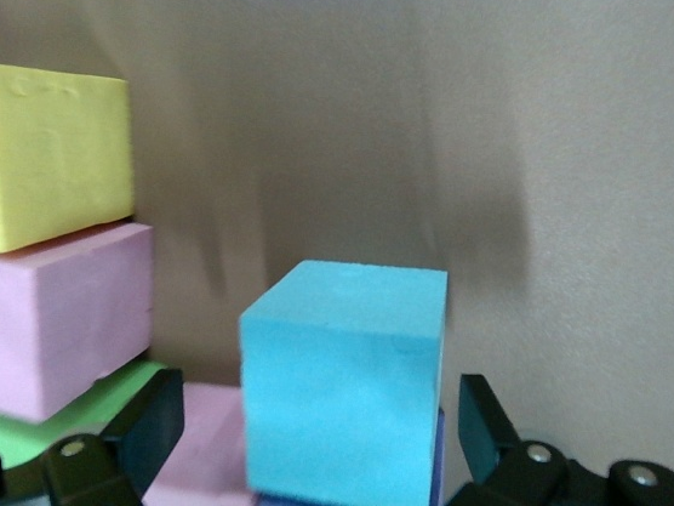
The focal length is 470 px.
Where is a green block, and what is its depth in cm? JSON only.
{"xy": [17, 439], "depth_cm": 17.1}
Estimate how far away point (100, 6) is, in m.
0.190
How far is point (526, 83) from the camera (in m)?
0.161
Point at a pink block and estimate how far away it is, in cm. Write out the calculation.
Position in the image: (55, 312)
Edges: (56, 239), (56, 411)
Size in pixels = 411 − 239 = 172 px
Real size ≈ 6.3 cm
Depth = focal length × real size ÷ size in pixels = 470 × 6.3 ÷ 172 = 17.2 cm
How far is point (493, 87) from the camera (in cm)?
16.3
